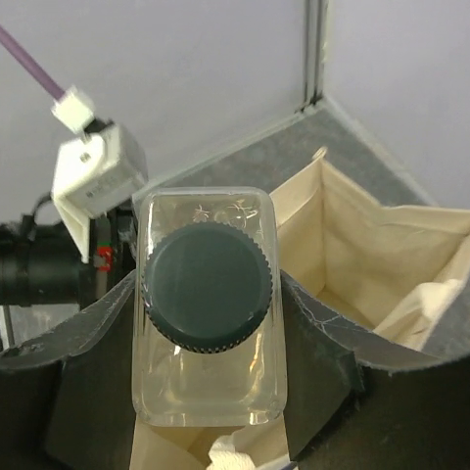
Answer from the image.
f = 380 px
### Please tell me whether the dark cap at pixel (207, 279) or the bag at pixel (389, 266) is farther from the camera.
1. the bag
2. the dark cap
1.

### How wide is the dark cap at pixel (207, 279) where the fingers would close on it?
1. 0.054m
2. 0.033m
2.

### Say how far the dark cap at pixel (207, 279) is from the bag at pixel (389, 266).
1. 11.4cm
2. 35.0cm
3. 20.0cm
2.

